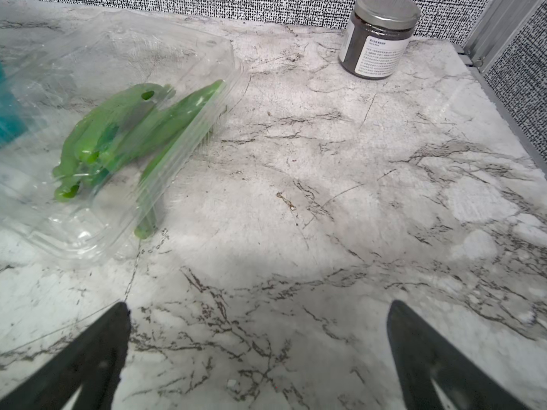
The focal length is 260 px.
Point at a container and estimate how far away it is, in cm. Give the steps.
Pixel: (385, 15)
Opposite edges: (348, 23), (406, 46)
Size in the image = √((406 − 348)² + (46 − 23)²) = 62 px
True size ≈ 6.4 cm
Distance from the camera = focal length × true size / size in the image = 260 × 6.4 / 62 = 26.8 cm
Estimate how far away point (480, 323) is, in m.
0.157
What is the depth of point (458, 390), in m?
0.067
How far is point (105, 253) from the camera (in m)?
0.168
